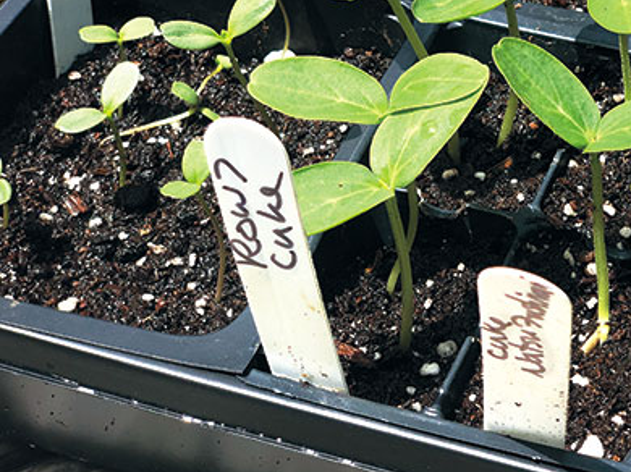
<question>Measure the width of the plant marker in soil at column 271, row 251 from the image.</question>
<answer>The real width of the plant marker in soil at column 271, row 251 is roughly 0.018 meters.</answer>
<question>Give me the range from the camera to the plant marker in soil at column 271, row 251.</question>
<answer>The plant marker in soil at column 271, row 251 appears at a camera distance of 0.485 meters.</answer>
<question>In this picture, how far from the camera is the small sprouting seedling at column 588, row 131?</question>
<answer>Measured from the camera, the small sprouting seedling at column 588, row 131 is 0.510 meters away.</answer>
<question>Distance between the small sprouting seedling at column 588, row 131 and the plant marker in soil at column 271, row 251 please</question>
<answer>In the real scene, the small sprouting seedling at column 588, row 131 and the plant marker in soil at column 271, row 251 are separated by 0.086 meters, point to point.</answer>
